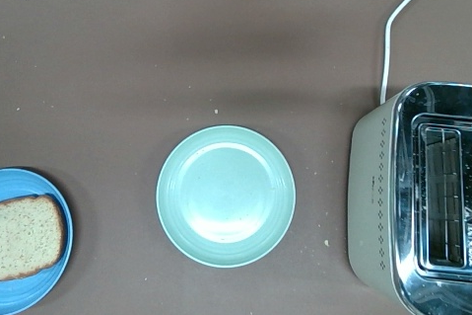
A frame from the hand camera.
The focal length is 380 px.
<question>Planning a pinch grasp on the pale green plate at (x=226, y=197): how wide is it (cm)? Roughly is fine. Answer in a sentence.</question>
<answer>In reality, the pale green plate at (x=226, y=197) is 20 centimeters wide.</answer>
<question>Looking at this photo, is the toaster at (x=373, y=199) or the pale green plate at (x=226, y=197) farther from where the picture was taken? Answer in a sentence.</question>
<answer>Out of the toaster at (x=373, y=199) and the pale green plate at (x=226, y=197), the one further from the camera is the pale green plate.</answer>
